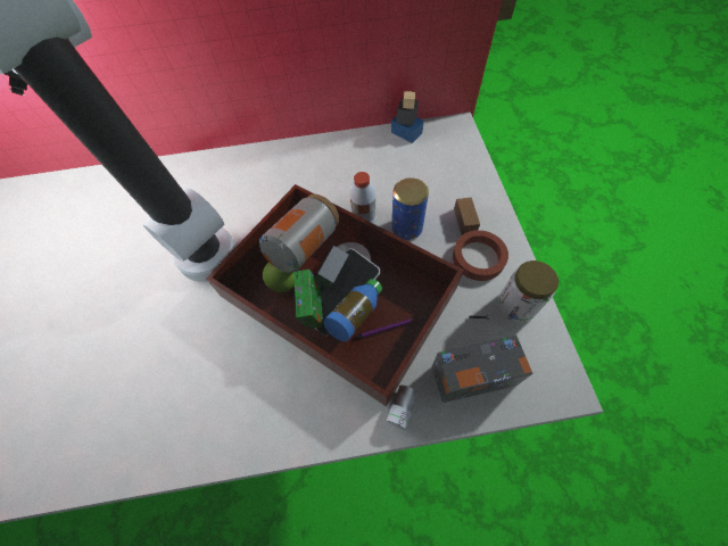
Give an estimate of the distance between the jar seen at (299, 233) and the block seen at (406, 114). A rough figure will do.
Estimated: 43 centimeters.
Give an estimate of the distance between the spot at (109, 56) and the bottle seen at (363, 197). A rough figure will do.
Estimated: 55 centimeters.
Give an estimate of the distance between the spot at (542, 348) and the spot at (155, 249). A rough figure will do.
Estimated: 79 centimeters.
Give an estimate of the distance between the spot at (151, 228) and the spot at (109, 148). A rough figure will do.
Estimated: 15 centimeters.
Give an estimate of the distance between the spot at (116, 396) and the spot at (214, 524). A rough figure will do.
Estimated: 83 centimeters.
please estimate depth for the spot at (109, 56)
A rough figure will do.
I'd say 73 centimeters.
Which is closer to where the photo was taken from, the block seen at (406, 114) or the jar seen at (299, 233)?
Going with the jar.
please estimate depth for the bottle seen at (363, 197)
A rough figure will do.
74 centimeters, roughly.
